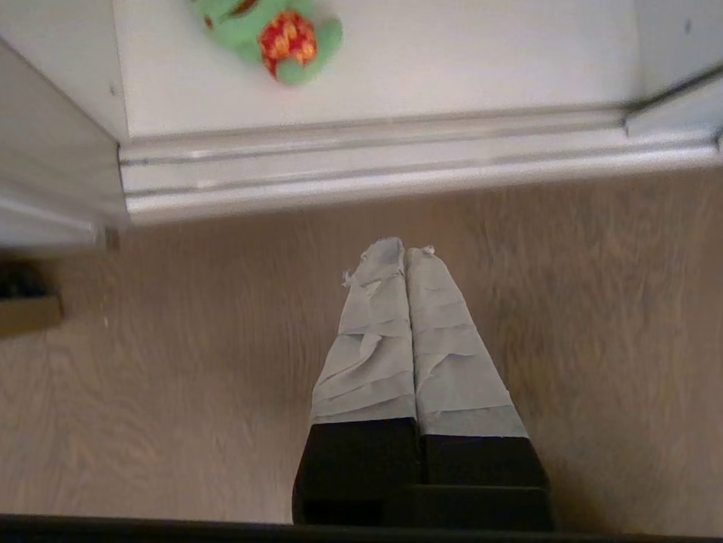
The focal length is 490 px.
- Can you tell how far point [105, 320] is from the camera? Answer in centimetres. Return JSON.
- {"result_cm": 70}
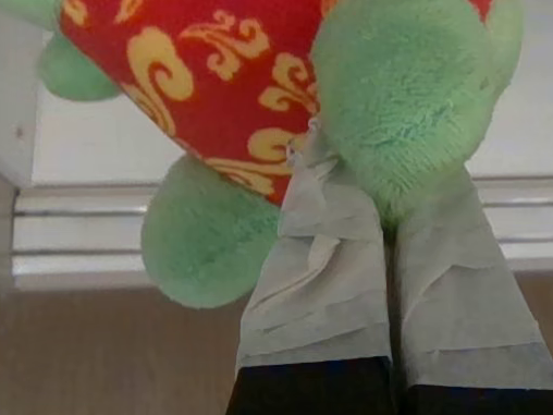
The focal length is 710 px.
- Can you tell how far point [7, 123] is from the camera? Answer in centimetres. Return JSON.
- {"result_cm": 70}
